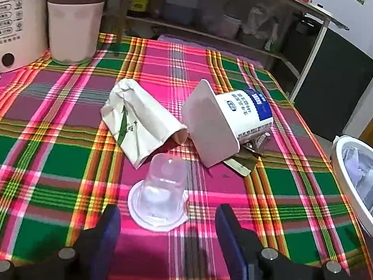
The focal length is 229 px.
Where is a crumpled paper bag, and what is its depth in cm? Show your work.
Location: (140, 121)
Opposite edges: (114, 138), (156, 100)
Apparent size = sqrt((156 - 114)^2 + (138 - 100)^2) = 57 px
Real size ≈ 5.2 cm
Distance = focal length * real size / apparent size = 229 * 5.2 / 57 = 20.9 cm
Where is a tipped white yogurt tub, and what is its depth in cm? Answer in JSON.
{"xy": [226, 121], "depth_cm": 16.1}
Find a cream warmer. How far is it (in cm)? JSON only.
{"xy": [10, 10], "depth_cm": 20.9}
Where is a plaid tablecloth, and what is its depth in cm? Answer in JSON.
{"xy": [22, 162], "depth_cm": 16.6}
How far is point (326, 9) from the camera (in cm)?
92.7
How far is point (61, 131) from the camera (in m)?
0.20
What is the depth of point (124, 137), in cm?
20.1
